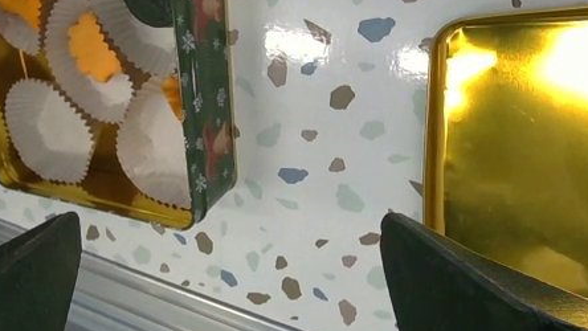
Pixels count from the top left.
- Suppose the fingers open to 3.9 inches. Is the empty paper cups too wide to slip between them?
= nope
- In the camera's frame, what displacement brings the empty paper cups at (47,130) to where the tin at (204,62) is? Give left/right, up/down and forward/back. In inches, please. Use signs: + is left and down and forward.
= (-4.7, -1.2, -3.7)
